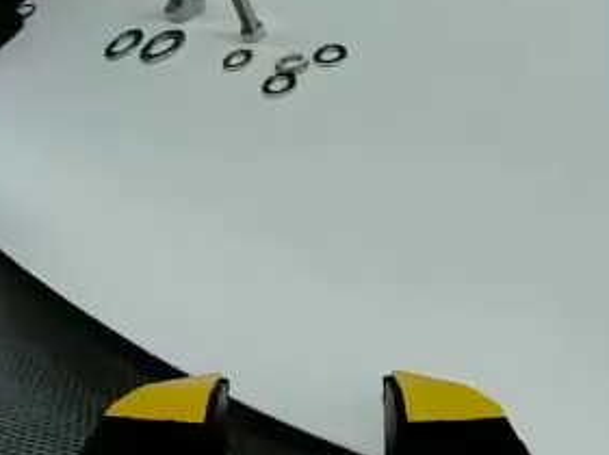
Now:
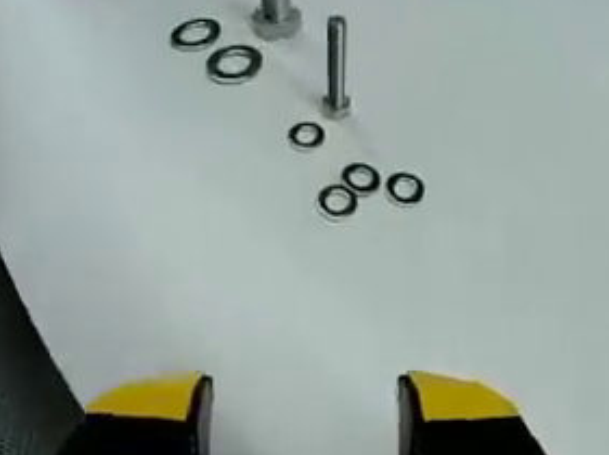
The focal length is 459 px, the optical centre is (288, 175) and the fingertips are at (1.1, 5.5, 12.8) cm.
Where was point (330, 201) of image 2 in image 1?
[272, 87]
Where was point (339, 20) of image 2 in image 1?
out of view
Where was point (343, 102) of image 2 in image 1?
[257, 25]
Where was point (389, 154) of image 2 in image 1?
[308, 43]
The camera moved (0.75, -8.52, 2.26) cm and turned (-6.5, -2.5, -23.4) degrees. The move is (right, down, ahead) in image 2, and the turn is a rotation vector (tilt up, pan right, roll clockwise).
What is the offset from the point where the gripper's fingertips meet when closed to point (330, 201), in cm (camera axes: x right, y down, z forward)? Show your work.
Match in image 1: (272, 87)
Lens distortion: small
Without the rotation = (272, 87) rotated by (6.5, 2.5, 23.4) degrees = (339, 38)
Disparity in y = 38 - 201 = -163 px
Pixels from centre = 38 - 175 = -137 px
Depth = (focal length * move down - pixels from centre * move ahead) / disparity = (459 * (-8.52) - (-137) * 2.26) / (-163) = (-3910.68 - (-309.62)) / (-163) = -3601.06 / (-163) = 22.1 cm
Right of the camera = (x - centre x) * depth / focal length = (330 - 288) * 22.1 / 459 = 2.0 cm
Down from the camera = (y - centre y) * depth / focal length = (201 - 175) * 22.1 / 459 = 1.3 cm
Offset = (right, down, depth) - fingertips = (2.0, 1.3, 22.1) - (1.1, 5.5, 12.8) = (0.9, -4.2, 9.3) cm
Between the fingers? no
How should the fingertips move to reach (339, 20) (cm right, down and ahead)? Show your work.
Match in image 1: out of view, so can't triangulate
Depth ≈ 20.7 cm
Right of the camera ≈ 2.4 cm
Down from the camera ≈ -7.3 cm
Offset = (right, down, depth) - fingertips = (2.4, -7.3, 20.7) - (1.1, 5.5, 12.8) = (1.3, -12.8, 7.9) cm
Between the fingers? no
